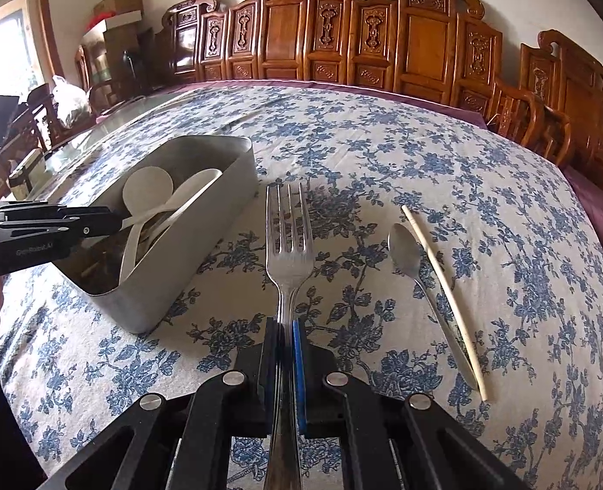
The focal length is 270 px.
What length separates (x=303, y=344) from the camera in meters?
0.095

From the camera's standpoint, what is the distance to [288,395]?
92 millimetres

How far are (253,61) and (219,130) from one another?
3.678 feet

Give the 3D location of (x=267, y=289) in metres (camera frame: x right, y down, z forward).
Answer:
(-0.025, 0.033, 0.192)

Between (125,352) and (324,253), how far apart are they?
0.175 m

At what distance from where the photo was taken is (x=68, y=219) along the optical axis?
13.6 centimetres

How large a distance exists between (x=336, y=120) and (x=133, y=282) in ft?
1.319

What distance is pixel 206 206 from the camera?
0.195 m

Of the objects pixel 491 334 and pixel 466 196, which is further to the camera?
pixel 466 196

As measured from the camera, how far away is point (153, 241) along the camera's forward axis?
0.210 meters

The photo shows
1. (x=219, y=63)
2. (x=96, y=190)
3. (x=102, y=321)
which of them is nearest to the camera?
(x=102, y=321)

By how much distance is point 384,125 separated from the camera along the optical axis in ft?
1.349

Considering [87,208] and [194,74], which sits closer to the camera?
[87,208]

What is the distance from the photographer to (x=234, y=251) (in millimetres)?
219

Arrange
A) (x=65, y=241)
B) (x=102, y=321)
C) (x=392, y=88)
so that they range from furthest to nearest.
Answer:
1. (x=392, y=88)
2. (x=102, y=321)
3. (x=65, y=241)

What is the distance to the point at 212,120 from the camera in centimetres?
45.1

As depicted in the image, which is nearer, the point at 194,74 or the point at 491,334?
the point at 491,334

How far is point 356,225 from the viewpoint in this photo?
0.780 feet

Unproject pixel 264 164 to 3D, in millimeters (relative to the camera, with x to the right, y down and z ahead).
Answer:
(-45, -100, 316)

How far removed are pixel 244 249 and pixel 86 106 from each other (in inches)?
75.96

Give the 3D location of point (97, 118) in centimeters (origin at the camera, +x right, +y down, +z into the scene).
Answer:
(-124.5, -82.4, 116.2)

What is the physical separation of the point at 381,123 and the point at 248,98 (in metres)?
0.317

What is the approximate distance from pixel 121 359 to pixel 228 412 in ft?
0.471
